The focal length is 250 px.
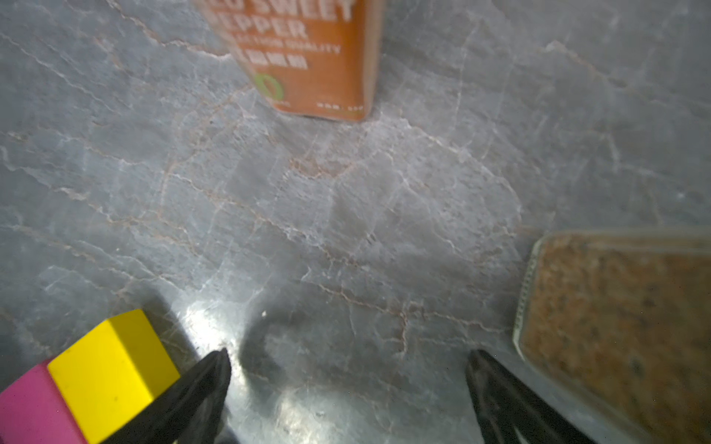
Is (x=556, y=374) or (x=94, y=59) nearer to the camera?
(x=556, y=374)

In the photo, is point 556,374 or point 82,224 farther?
point 82,224

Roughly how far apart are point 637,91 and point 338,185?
12.5 cm

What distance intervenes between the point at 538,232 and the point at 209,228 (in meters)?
0.136

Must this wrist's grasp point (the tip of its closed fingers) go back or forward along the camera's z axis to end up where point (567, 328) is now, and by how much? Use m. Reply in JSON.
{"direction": "back", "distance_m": 0.024}

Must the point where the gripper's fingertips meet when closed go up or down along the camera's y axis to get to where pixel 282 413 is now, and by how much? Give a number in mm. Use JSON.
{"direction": "down", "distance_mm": 23}

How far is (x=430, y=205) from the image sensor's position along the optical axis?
0.334ft

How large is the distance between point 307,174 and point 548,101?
0.337 feet

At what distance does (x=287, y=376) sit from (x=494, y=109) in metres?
0.133

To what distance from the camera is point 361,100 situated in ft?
0.279

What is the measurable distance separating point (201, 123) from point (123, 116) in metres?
0.036

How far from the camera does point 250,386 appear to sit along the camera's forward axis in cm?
10.3

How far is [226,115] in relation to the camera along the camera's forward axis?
0.355 feet

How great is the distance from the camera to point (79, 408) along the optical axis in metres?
0.092

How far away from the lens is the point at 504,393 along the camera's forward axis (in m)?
0.075

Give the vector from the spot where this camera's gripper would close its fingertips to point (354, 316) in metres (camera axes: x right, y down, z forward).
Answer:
(0.002, -0.014, 0.007)

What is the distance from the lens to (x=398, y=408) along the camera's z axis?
9.9cm

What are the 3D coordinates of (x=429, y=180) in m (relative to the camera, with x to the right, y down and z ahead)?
(0.033, -0.016, 0.102)

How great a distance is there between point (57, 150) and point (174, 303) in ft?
0.278

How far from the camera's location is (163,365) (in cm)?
10.1

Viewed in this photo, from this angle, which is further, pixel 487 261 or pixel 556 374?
pixel 487 261

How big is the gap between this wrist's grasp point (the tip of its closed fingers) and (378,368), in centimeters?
1.4

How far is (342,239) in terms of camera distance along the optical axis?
0.339 feet

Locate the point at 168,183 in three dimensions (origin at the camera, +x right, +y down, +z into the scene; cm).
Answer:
(-7.8, -1.5, 10.8)

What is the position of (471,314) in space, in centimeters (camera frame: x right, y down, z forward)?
(4.9, 3.5, 9.9)
